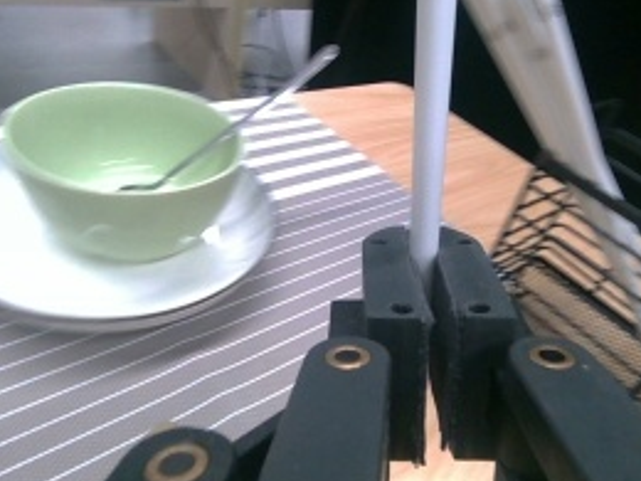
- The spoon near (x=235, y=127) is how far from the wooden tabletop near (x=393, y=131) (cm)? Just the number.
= 24.4
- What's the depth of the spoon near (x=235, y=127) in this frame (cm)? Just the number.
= 31.8
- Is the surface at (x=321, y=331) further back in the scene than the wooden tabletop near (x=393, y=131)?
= No.
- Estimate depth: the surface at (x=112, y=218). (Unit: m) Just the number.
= 0.263
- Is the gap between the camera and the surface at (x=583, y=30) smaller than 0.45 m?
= No.
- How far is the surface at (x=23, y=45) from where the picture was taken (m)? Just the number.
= 1.763
